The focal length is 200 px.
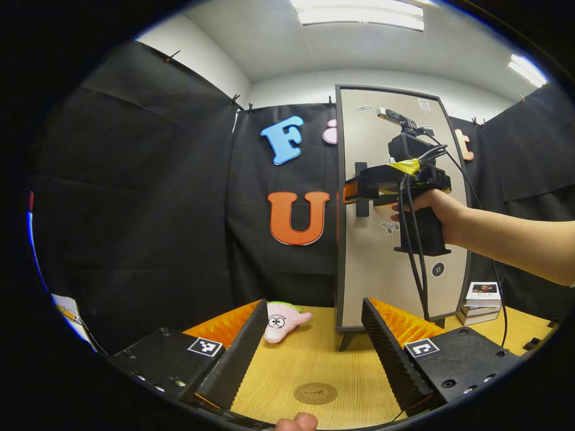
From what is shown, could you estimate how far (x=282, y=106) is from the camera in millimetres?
1071

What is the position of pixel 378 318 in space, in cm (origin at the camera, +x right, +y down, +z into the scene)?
(5.7, 7.9, 10.0)

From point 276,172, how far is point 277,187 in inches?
3.76

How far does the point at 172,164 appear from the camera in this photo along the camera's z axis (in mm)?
729

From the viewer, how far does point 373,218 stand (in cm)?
40.7

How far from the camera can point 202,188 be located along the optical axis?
34.06 inches

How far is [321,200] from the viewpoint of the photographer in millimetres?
892

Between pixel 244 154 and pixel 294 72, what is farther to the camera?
pixel 294 72

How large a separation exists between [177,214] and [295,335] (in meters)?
0.724

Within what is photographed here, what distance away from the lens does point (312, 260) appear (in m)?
0.861

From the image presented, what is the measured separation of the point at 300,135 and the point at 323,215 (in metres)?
0.550

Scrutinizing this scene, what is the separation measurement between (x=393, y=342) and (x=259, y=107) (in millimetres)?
1395

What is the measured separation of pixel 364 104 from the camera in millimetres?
441

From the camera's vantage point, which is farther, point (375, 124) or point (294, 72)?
point (294, 72)

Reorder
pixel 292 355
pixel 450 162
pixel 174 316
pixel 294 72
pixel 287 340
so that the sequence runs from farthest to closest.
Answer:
pixel 294 72, pixel 174 316, pixel 287 340, pixel 292 355, pixel 450 162

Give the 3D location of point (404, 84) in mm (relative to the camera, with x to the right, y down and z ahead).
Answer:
(999, -1407, 1120)

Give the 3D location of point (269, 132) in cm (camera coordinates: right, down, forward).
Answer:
(-12.6, -55.7, 104.5)

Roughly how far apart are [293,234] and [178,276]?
1.957 feet

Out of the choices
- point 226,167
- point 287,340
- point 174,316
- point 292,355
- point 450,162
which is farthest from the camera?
point 226,167

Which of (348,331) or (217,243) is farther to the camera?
(217,243)

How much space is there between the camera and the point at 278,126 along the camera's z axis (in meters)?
1.042

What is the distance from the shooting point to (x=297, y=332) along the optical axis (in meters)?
0.566

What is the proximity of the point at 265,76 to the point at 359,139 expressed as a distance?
1960 millimetres
